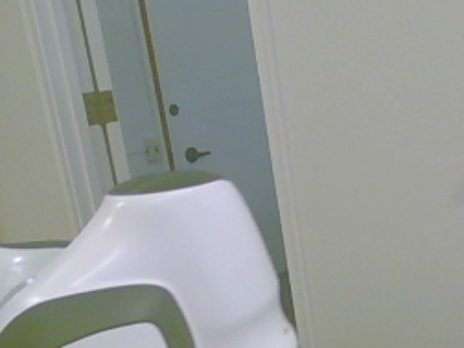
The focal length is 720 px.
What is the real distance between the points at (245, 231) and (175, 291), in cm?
5.5
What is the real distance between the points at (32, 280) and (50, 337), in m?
0.074
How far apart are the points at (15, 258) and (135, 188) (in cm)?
12.4
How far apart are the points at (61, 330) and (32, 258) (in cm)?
12.7
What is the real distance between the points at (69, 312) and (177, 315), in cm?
5.7
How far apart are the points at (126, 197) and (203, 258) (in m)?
0.056
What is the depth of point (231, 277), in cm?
42.0
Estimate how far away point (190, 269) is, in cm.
41.1
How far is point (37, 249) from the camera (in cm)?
50.5
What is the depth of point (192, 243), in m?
0.409
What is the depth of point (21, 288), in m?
0.434
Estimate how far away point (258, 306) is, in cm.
43.2
